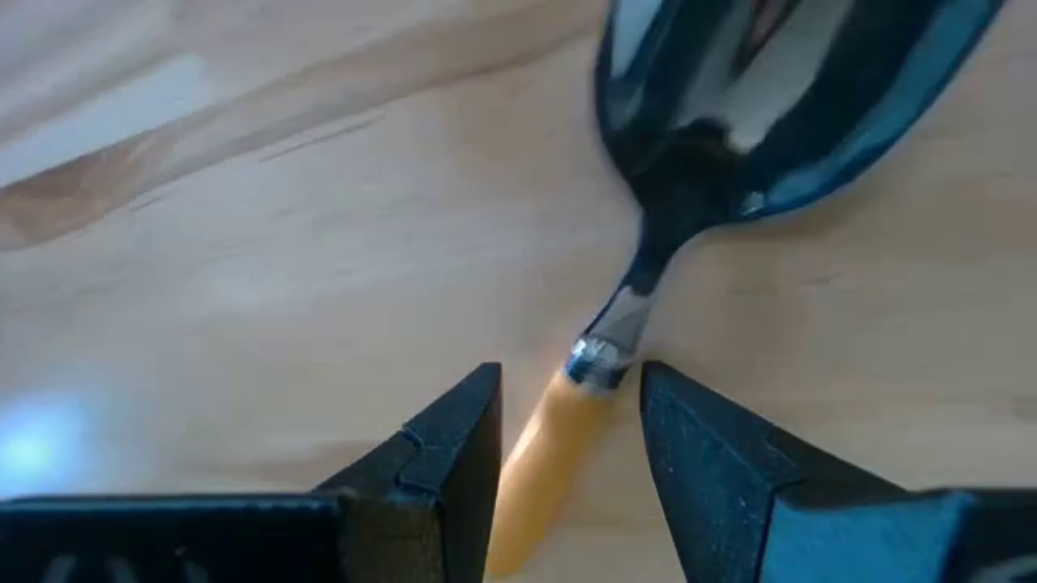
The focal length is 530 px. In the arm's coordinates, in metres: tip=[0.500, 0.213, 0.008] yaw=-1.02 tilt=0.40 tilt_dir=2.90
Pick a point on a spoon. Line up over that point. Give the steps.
Spoon: pixel (762, 91)
Going straight down, the gripper lands at: (578, 381)
Error right in the picture ~ 0.021 m
Error up in the picture ~ 0.059 m
Picture right, in the arm's axes = (cos(yaw), sin(yaw)) = (cos(-1.02), sin(-1.02)) = (0.523, -0.852)
Picture up, in the arm's axes = (-sin(yaw), cos(yaw)) = (0.852, 0.523)
Move = error right * picture right + error up * picture up = 0.021 * (0.523, -0.852) + 0.059 * (0.852, 0.523) = (0.061, 0.013) m
Goal = tip + move = (0.500, 0.213) + (0.061, 0.013) = (0.561, 0.226) m
Length of the move = sqrt(0.061**2 + 0.013**2) = 0.062 m
Lined up before the move (within 0.02 m)? 0.062 >= 0.02, so no
